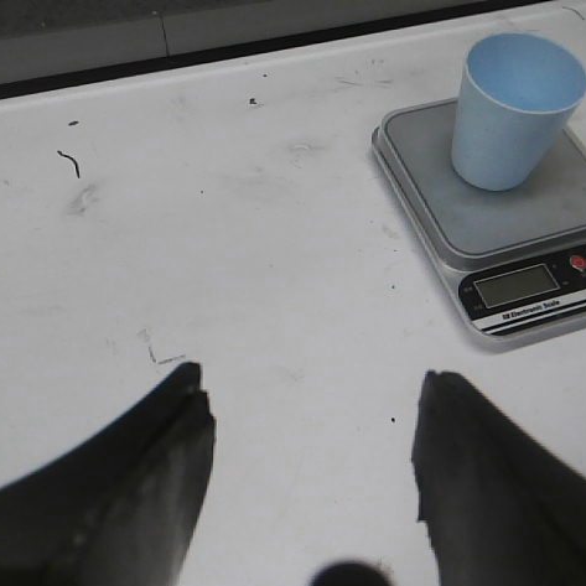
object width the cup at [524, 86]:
6.8 centimetres.
